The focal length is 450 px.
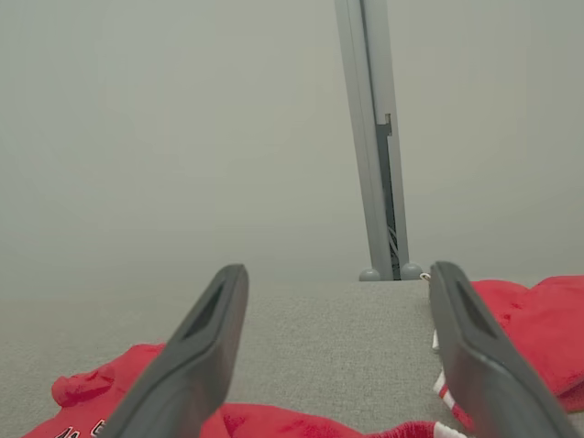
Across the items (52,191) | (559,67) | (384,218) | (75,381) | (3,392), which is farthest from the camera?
(52,191)

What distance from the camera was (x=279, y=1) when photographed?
0.699 metres

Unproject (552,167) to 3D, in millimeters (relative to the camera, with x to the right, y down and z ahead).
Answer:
(404, -81, 668)

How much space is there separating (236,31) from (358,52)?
7.75 inches

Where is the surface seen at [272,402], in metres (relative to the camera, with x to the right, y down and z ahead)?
(-0.014, 0.132, 0.322)

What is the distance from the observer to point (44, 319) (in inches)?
20.82

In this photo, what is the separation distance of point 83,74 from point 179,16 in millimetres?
210

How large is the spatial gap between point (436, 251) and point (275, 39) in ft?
1.421

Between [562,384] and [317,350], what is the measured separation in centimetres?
19.1

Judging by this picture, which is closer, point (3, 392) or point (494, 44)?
point (3, 392)

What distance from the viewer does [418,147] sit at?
0.715 m

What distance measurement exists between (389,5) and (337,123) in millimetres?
186

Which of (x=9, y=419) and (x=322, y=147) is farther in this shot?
(x=322, y=147)

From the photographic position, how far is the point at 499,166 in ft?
2.260

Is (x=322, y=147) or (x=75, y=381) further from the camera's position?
(x=322, y=147)

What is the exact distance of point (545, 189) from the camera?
67.9cm

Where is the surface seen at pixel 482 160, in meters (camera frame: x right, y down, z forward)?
(0.302, -0.093, 0.694)

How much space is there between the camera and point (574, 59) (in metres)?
0.618

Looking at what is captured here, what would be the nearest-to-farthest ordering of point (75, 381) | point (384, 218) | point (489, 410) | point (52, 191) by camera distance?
point (489, 410) → point (75, 381) → point (384, 218) → point (52, 191)

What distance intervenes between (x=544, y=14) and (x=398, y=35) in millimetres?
205

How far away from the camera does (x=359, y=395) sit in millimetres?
305

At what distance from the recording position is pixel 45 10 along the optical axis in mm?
805

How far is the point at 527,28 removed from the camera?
24.56 inches
